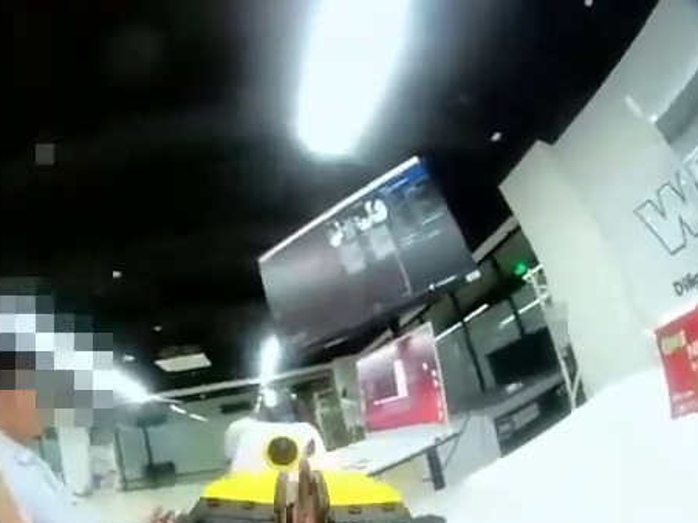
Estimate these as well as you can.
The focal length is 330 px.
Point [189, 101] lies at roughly 64 inches from the camera.
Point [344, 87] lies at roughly 66 inches from the camera.
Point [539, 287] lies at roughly 95 inches from the camera.
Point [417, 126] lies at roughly 90 inches from the camera.
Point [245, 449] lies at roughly 8 inches from the camera.
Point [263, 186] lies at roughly 95 inches from the camera.
